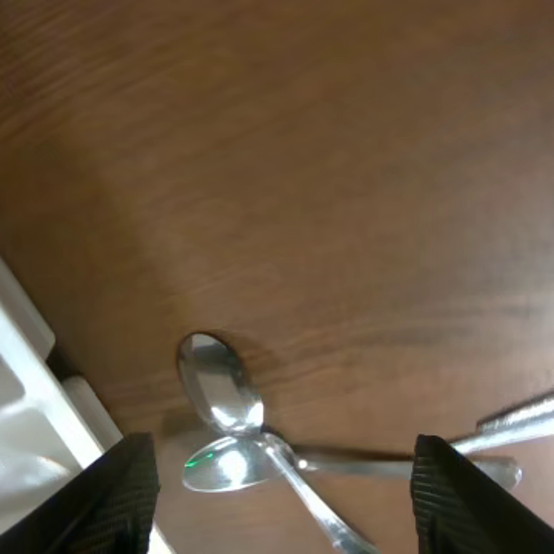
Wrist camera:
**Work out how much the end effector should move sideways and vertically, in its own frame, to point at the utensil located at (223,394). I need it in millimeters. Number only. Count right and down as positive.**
(-32, 109)

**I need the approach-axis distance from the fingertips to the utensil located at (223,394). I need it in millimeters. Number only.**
159

